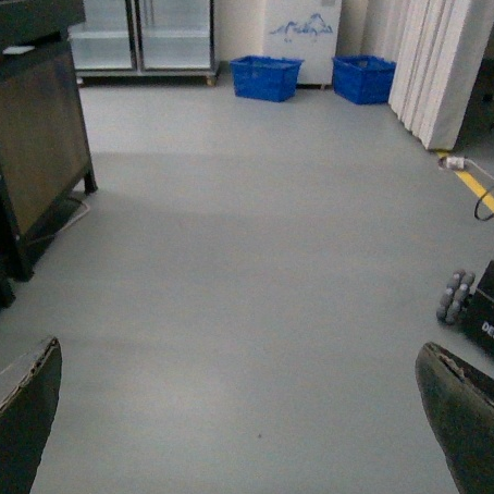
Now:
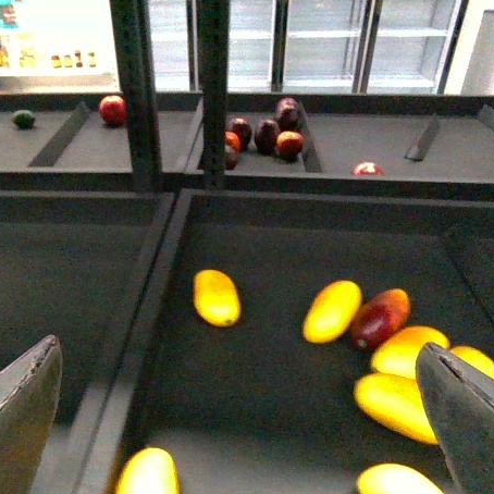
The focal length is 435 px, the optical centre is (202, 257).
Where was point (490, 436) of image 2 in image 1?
on the gripper
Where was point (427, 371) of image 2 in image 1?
on the gripper
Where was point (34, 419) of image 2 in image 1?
on the gripper
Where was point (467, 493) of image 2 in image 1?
on the gripper
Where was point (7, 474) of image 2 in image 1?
on the gripper
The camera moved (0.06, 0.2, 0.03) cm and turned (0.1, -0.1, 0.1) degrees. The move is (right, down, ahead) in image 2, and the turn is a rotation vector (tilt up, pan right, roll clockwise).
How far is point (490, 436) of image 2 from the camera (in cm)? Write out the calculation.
Same point in image 1: it moves with the camera, so can't triangulate
Depth by eye ≈ 7.7 cm
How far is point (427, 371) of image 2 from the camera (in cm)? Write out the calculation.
Same point in image 1: it moves with the camera, so can't triangulate
Depth by eye ≈ 9.6 cm
